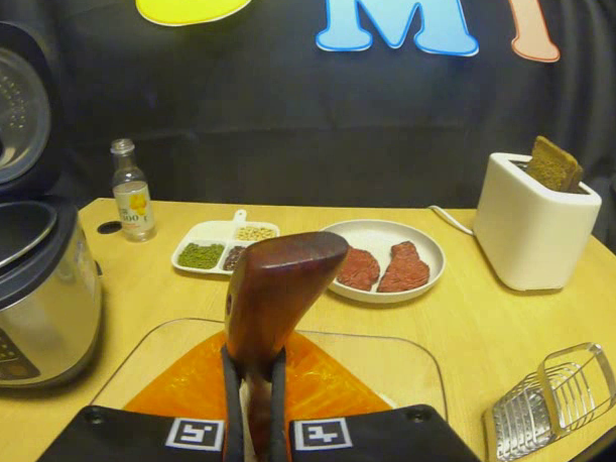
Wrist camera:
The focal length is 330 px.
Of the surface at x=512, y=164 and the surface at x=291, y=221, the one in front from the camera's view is the surface at x=512, y=164.
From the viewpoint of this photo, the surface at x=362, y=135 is 65.9 cm away.
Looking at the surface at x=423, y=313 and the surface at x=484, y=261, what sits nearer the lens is the surface at x=423, y=313.
